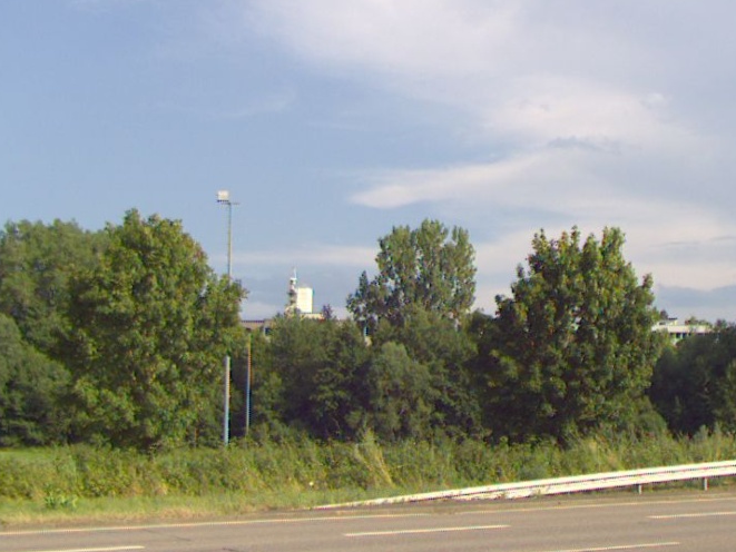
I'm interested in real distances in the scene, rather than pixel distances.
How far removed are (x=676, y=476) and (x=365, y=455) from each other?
727 centimetres

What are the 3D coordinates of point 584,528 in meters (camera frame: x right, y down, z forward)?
(2.98, 3.33, 14.78)

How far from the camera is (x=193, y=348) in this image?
33013 mm

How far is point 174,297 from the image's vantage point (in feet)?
105

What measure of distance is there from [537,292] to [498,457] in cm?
1498

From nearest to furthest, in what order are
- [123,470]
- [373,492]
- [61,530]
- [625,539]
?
1. [625,539]
2. [61,530]
3. [373,492]
4. [123,470]

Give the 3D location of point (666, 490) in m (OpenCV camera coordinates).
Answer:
(6.40, 4.41, 23.02)

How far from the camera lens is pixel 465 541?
13.0 m

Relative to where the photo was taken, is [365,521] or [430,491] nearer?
[365,521]

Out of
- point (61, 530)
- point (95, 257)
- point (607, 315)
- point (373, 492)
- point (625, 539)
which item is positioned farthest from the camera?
point (607, 315)

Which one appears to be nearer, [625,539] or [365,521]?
[625,539]

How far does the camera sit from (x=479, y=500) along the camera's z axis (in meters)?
20.5

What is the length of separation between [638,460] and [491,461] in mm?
4306

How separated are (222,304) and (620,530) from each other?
830 inches

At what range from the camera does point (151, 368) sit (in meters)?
34.0

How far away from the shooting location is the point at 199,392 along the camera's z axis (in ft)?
111

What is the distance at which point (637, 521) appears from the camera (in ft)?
51.3

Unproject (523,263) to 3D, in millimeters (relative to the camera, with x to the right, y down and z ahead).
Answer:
(5909, -415, 41523)

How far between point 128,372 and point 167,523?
1937 centimetres

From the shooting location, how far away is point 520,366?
40.3 meters

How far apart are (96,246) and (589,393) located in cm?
1770

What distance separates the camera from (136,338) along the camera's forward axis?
3165 centimetres

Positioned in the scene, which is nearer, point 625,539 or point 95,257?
point 625,539
